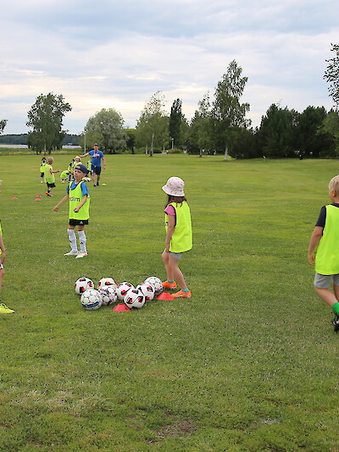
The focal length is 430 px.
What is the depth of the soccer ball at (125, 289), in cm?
705.9
